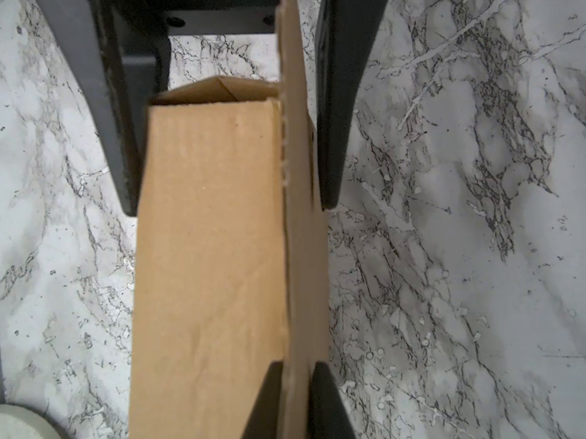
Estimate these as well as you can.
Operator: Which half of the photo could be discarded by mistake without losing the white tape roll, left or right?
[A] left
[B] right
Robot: [B]
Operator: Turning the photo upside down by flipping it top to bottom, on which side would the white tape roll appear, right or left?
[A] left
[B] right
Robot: [A]
